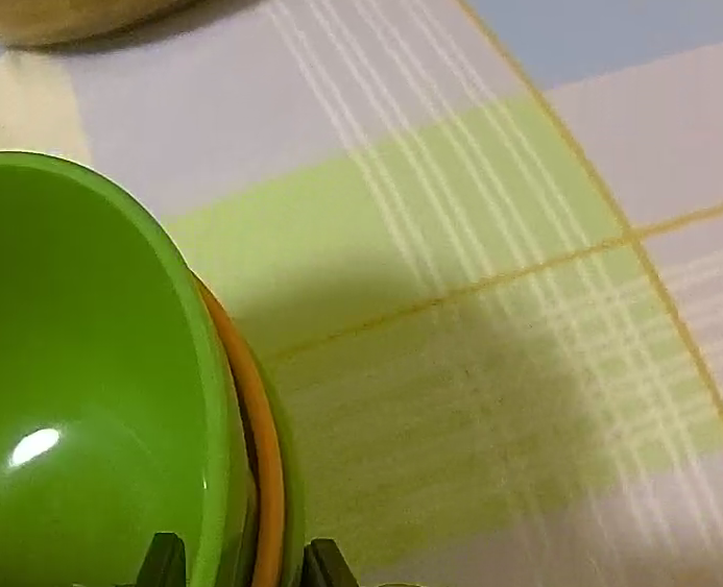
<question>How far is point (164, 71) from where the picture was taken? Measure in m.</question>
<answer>0.321 metres</answer>
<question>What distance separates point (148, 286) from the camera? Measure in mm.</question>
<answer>135 millimetres</answer>
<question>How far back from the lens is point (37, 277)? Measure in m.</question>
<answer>0.152 metres</answer>
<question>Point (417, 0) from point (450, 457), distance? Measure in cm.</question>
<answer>19.2 centimetres</answer>
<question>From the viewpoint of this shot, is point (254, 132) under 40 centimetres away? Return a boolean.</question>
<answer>true</answer>
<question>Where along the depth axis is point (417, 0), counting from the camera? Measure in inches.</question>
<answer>12.3 inches</answer>
